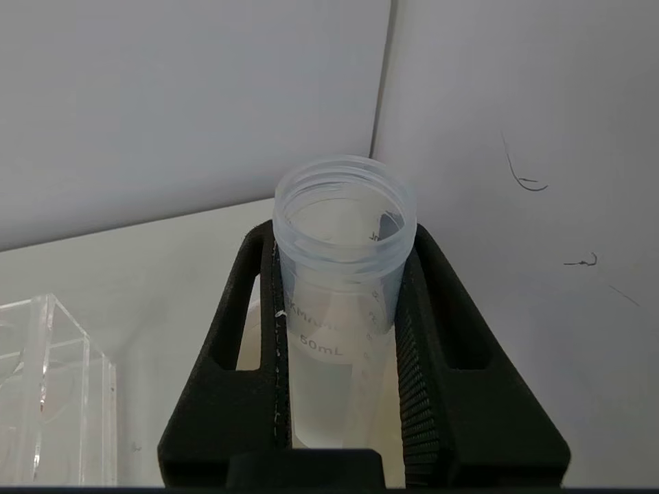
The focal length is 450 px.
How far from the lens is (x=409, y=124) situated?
27.4 centimetres

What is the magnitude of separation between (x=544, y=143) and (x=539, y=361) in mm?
97

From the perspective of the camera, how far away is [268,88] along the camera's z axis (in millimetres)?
264

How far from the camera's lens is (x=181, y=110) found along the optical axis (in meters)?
0.26

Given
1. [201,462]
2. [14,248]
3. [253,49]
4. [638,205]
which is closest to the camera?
[201,462]

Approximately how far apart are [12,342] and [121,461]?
75 millimetres

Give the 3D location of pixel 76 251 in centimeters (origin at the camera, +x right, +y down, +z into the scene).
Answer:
(-16.4, 0.3, 27.7)

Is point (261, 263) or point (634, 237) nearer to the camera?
point (261, 263)

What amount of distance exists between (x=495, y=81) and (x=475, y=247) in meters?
0.08

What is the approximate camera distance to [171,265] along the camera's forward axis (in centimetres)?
27.3

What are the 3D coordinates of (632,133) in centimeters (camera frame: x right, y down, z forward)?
(8.8, -3.3, 13.7)

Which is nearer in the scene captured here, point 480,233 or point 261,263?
point 261,263

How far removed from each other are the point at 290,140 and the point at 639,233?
0.686 ft

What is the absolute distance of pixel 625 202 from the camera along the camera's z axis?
144 mm

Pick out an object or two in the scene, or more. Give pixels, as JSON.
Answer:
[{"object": "clear tube", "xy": [340, 274]}]

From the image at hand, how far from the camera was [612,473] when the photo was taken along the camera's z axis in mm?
178

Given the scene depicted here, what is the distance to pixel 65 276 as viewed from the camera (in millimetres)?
265

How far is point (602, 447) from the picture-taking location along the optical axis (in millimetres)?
180
